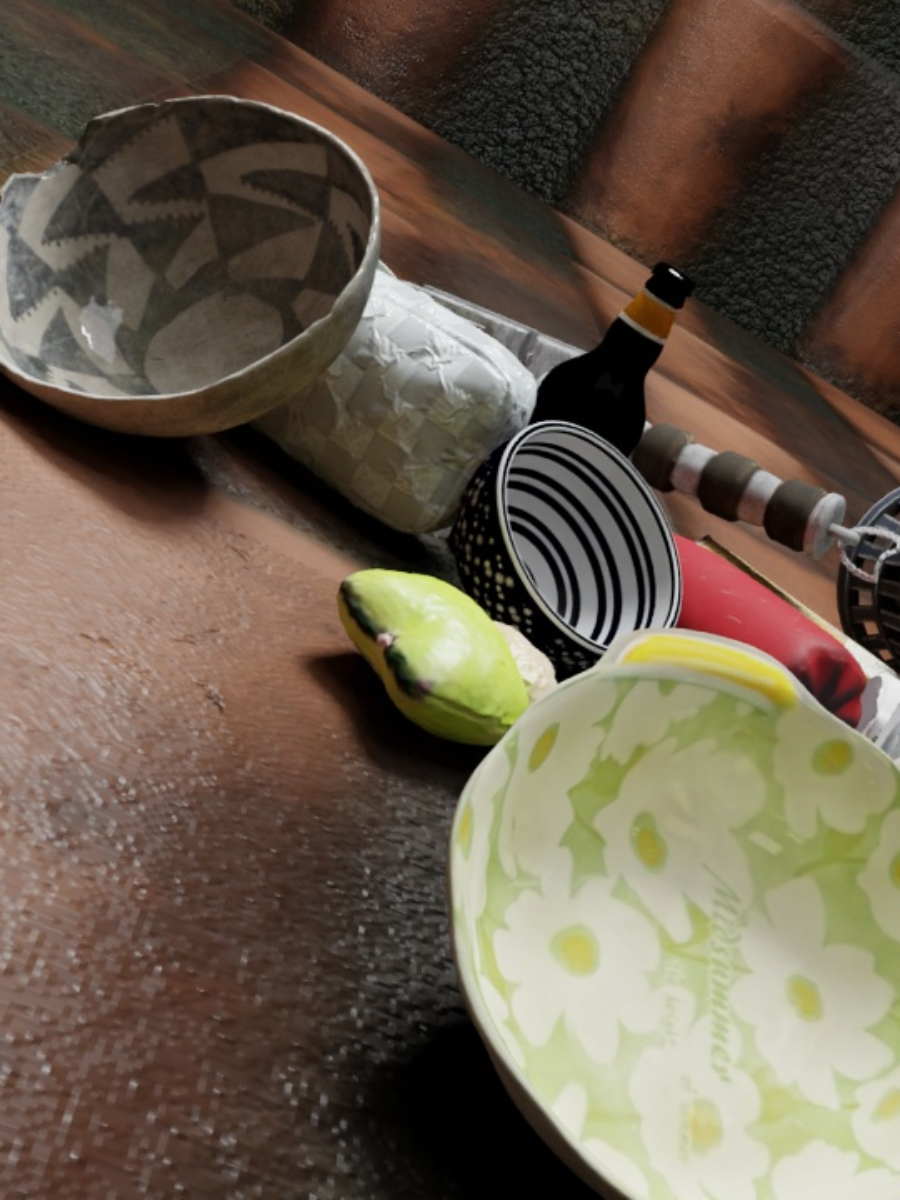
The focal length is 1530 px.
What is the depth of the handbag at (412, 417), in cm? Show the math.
Edge pixels: (474, 322), (340, 495)
True size ≈ 11.2 cm
Size in the image = √((474 - 340)² + (495 - 322)²) = 219 px
Depth = focal length · true size / size in the image = 1530 · 11.2 / 219 = 78.2 cm
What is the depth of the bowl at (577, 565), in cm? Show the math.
Edge pixels: (497, 448), (676, 626)
True size ≈ 12.1 cm
Size in the image = √((676 - 497)² + (626 - 448)²) = 252 px
Depth = focal length · true size / size in the image = 1530 · 12.1 / 252 = 73.5 cm
